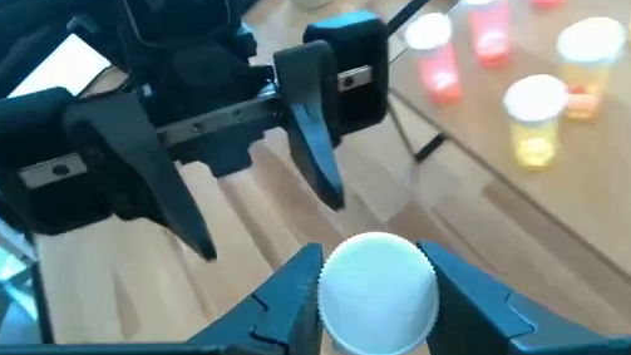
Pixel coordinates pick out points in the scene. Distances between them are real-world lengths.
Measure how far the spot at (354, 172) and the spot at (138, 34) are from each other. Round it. 34 centimeters
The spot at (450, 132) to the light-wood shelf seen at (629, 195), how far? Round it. 11 centimeters
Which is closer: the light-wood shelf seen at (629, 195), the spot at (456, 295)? The spot at (456, 295)
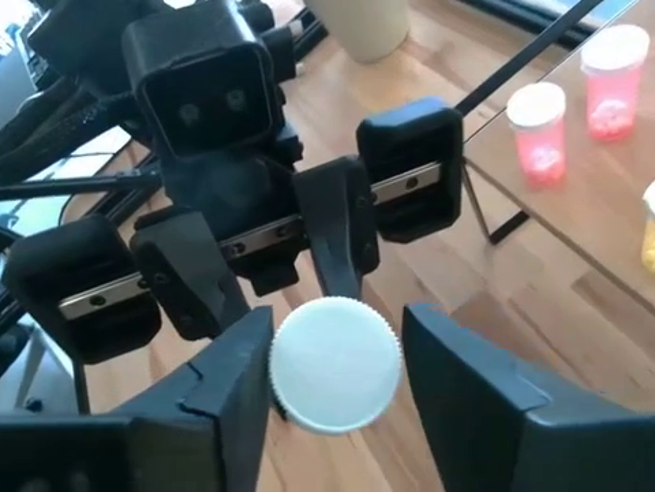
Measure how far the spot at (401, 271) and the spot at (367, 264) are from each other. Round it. 28 centimeters
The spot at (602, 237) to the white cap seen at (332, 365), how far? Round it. 22 centimeters
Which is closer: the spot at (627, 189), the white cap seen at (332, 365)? The white cap seen at (332, 365)
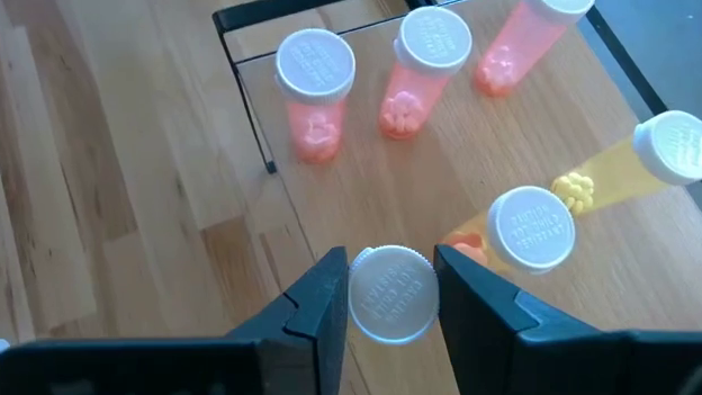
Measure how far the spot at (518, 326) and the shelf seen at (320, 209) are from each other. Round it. 12 centimeters
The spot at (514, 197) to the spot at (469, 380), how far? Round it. 6 centimeters
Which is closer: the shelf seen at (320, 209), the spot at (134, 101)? The shelf seen at (320, 209)
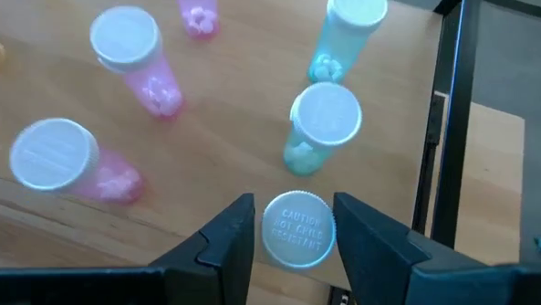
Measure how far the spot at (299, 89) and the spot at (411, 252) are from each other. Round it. 14 centimeters
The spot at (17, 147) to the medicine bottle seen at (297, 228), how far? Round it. 10 centimeters
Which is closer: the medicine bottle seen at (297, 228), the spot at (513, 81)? The medicine bottle seen at (297, 228)
